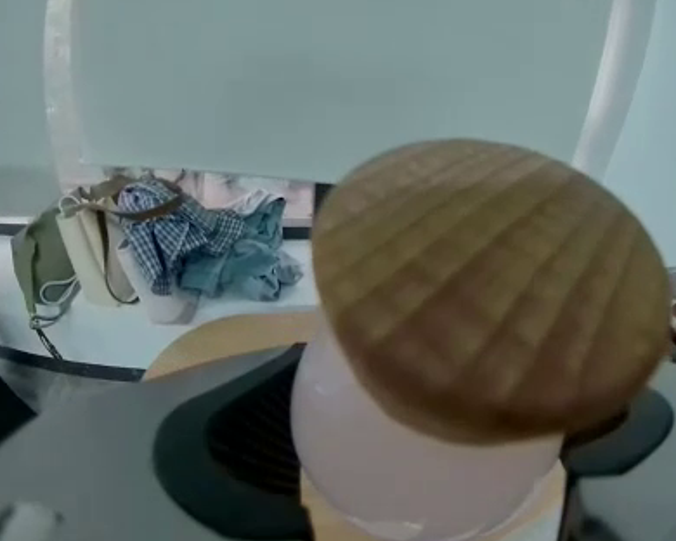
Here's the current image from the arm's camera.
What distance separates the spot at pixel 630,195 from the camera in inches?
24.5 inches
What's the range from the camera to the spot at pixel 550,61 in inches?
17.8 inches
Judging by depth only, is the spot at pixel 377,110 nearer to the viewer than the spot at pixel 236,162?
yes
